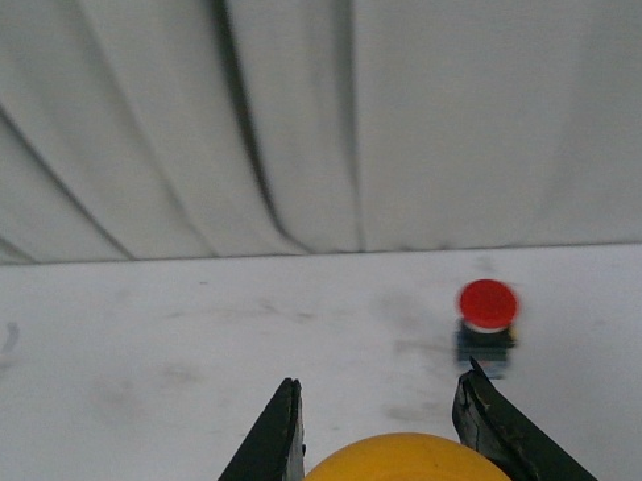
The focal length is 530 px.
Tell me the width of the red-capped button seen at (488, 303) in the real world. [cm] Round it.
The red-capped button seen at (488, 303): about 4 centimetres.
